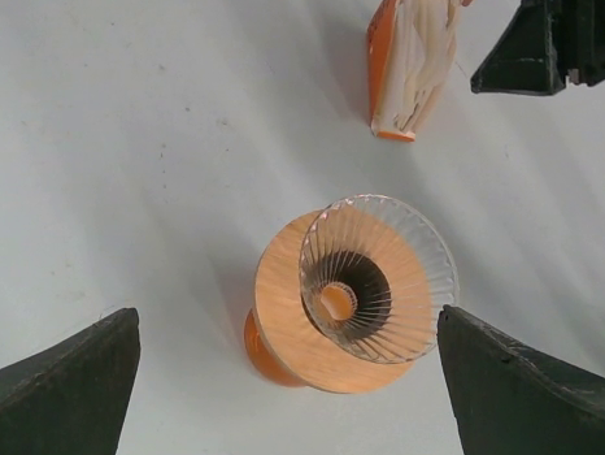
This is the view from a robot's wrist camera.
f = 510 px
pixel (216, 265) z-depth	45.0 cm
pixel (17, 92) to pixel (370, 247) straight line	34.8 cm
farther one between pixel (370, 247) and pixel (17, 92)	pixel (17, 92)
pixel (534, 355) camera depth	10.5 cm
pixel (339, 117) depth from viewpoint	54.8 cm
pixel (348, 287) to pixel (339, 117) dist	25.8 cm
